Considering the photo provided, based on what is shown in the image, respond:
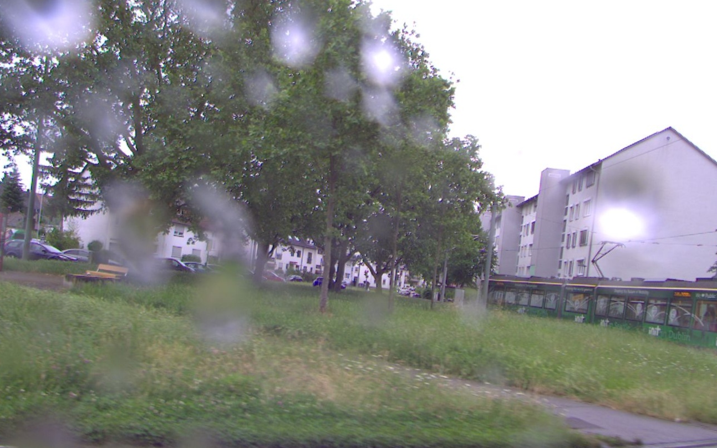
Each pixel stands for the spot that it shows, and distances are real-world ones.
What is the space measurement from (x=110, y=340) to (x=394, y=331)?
6552mm

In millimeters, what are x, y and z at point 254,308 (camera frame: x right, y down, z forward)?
(-2941, 2290, 15130)

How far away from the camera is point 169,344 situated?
6465 millimetres

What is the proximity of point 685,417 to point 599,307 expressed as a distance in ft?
84.7

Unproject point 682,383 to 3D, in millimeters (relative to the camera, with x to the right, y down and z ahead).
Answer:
(5486, 2622, 9267)

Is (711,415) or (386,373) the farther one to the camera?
(711,415)

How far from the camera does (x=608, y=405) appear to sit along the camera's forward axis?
873 centimetres

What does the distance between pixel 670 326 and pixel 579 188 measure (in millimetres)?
30688

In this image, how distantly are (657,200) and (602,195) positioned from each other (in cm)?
469

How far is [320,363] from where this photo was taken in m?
6.85

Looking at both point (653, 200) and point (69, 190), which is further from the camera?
point (69, 190)

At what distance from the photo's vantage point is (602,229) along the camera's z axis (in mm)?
48864

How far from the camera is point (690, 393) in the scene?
886 centimetres

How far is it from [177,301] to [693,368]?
44.4 ft

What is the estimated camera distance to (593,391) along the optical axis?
9.07m

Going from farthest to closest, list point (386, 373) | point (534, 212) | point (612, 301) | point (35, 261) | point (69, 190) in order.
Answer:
point (534, 212), point (69, 190), point (612, 301), point (35, 261), point (386, 373)

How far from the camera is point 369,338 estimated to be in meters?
11.5

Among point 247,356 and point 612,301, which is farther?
point 612,301

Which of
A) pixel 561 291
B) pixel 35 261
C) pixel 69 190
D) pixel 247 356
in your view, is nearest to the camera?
pixel 247 356

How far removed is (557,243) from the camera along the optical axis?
189ft

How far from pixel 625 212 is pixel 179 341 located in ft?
161

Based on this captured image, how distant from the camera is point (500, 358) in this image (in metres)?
10.2

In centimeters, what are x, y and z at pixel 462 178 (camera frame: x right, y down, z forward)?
(468, -195, 2525)
